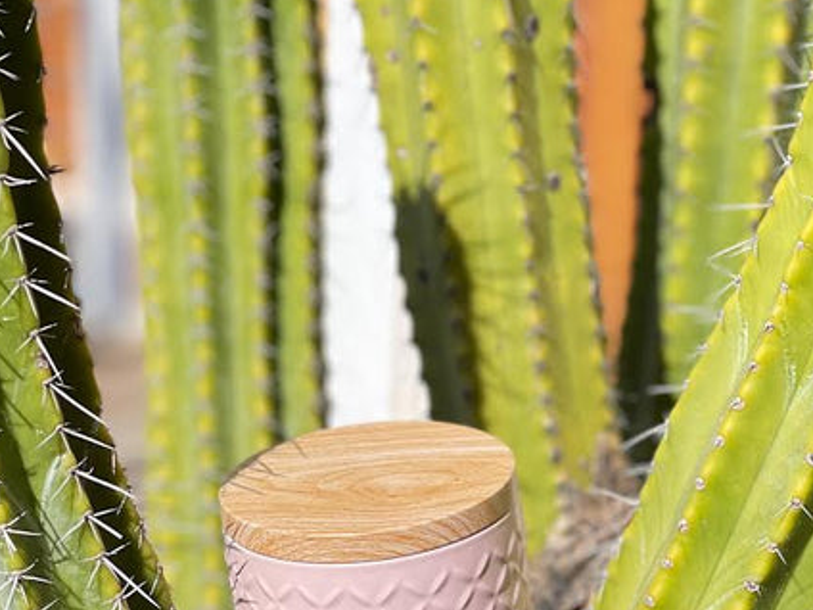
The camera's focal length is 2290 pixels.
Can you tell how far the wooden lid at (x=367, y=492) is from the camera?
A) 0.444 meters
B) 0.779 meters
Answer: B
How far is it from the wooden lid at (x=367, y=492) over to point (x=743, y=549)?
A) 0.238 meters
B) 0.135 meters
Answer: B
Point (x=395, y=582) — depth?
A) 1.299 meters
B) 0.744 meters
Answer: B
Length of the straight line joining point (x=223, y=281) and point (x=395, y=582)?
A) 0.172 meters
B) 0.366 meters
C) 0.251 meters
Answer: B
What depth would a depth sensor at the camera report for point (x=223, y=281)?
A) 1.764 meters
B) 1.078 meters
C) 0.659 meters
D) 2.887 meters
Answer: B
So how far away from us is point (x=169, y=8) in this picture?
A) 0.259 meters
B) 0.521 meters
C) 1.048 meters
Answer: C
Give me the depth of point (x=743, y=549).
A) 0.802 meters
B) 1.366 meters
C) 2.327 meters
Answer: A
